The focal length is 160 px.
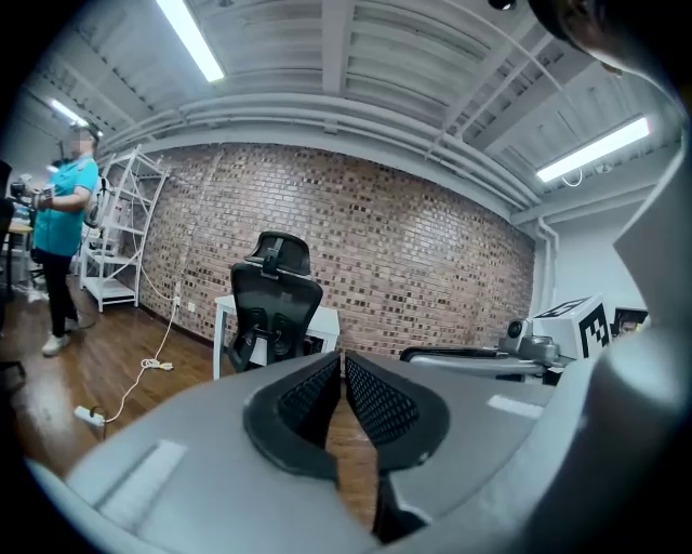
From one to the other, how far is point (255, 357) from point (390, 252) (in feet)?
4.680

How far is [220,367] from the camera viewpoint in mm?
883

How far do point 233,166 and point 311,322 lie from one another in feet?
6.532

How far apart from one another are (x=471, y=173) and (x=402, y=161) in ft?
2.967

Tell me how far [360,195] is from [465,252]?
1.389 meters

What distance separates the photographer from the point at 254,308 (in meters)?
0.846

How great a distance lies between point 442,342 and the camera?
162.3 centimetres

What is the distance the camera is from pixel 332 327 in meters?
1.041

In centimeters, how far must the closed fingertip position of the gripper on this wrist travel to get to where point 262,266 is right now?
76.5

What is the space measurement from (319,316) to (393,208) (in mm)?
1299

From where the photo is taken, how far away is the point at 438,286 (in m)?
1.635

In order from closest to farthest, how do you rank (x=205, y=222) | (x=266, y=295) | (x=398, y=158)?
(x=266, y=295)
(x=205, y=222)
(x=398, y=158)

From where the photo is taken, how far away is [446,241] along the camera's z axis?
5.447 ft

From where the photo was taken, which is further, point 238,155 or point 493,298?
point 493,298

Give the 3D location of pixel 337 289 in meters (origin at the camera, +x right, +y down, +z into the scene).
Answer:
(-0.080, 0.153, 1.543)

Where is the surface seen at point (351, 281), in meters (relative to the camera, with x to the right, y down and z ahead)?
(0.054, 0.081, 1.557)

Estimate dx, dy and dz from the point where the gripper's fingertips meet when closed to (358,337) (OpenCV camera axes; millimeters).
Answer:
(112, 577, 1437)

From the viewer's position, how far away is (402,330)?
1587 mm

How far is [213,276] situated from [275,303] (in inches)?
46.52

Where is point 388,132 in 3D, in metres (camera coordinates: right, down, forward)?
(0.415, -1.381, 1.276)

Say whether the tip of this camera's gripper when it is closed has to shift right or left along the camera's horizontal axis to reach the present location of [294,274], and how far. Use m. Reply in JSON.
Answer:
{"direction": "left", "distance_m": 0.264}

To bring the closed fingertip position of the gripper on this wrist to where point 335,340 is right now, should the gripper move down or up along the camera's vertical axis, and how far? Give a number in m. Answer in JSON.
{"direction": "down", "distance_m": 0.353}

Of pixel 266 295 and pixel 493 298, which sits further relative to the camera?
pixel 493 298

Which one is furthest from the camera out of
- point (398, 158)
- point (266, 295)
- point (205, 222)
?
point (398, 158)

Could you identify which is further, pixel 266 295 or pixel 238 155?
pixel 238 155

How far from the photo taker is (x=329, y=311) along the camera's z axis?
4.793ft

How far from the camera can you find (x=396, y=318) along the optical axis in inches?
62.38
